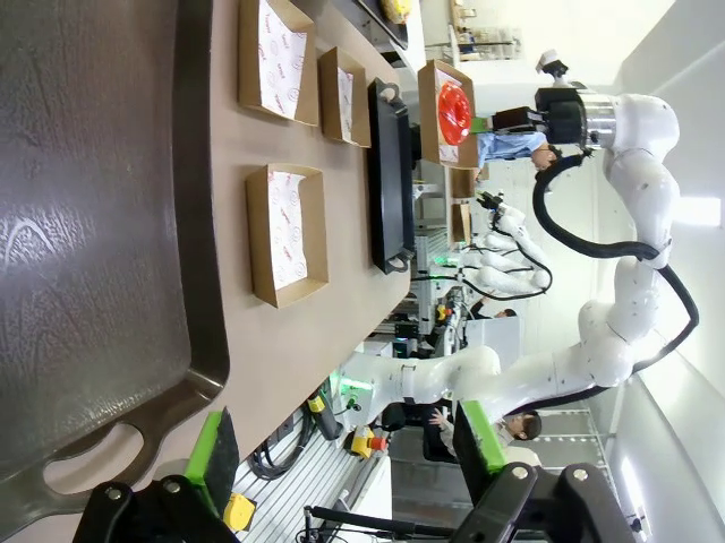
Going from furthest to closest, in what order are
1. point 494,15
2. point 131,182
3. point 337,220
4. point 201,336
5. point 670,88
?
point 494,15 > point 670,88 > point 337,220 > point 201,336 > point 131,182

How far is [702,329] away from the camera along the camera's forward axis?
211.2 cm

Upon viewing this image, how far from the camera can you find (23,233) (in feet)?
0.565

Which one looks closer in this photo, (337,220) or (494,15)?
(337,220)

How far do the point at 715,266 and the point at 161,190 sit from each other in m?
3.010

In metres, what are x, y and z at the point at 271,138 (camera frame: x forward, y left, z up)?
(0.435, 0.101, 0.155)

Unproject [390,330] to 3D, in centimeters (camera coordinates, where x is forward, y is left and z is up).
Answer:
(266.6, -18.8, -35.5)

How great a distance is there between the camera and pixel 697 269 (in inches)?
87.75

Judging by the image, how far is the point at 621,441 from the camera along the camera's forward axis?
3.238m

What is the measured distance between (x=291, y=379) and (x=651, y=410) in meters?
3.552

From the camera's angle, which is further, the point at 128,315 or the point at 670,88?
the point at 670,88

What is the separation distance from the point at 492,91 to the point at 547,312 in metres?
2.415

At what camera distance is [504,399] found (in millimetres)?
785

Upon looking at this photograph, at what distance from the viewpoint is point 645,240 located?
1.727 ft

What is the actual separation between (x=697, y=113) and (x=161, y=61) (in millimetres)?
3197

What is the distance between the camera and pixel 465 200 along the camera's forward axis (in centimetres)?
265.1

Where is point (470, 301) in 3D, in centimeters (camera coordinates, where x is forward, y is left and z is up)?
(281.9, -76.9, -17.5)

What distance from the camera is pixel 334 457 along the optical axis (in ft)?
3.196

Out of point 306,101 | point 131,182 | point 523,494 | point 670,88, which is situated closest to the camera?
point 523,494

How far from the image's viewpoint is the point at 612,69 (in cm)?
335.9

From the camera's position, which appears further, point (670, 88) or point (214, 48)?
point (670, 88)

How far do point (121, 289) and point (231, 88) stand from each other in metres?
0.225

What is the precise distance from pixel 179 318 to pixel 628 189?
60.9 centimetres
